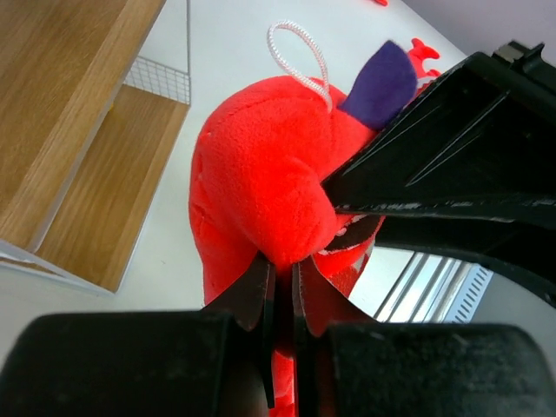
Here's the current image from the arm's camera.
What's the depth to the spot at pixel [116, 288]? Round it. It's roughly 16 inches from the lens.
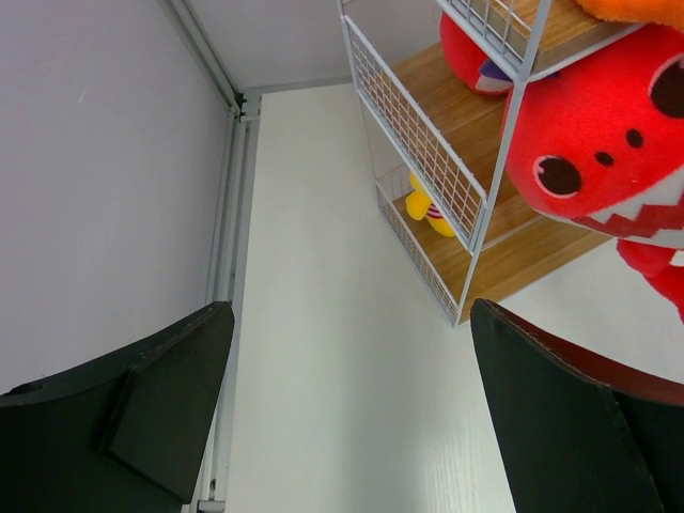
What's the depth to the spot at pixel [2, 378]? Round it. It's roughly 13 inches from the lens.
